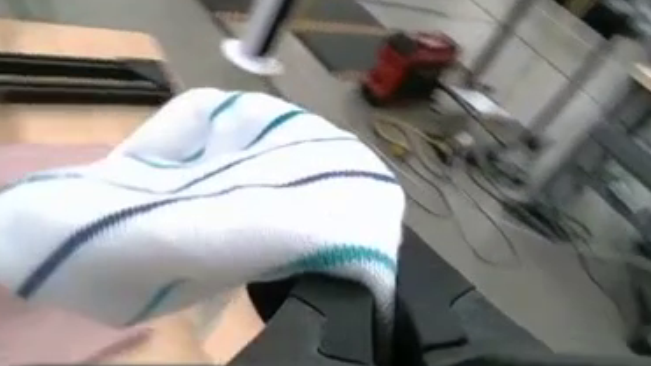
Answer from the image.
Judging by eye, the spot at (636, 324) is 2.69 meters from the camera.
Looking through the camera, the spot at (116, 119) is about 0.69 meters away.
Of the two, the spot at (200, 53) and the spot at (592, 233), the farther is the spot at (592, 233).
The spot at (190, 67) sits 2.55 meters from the camera.
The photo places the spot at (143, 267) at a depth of 0.10 meters.
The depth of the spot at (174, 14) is 2.85 meters.
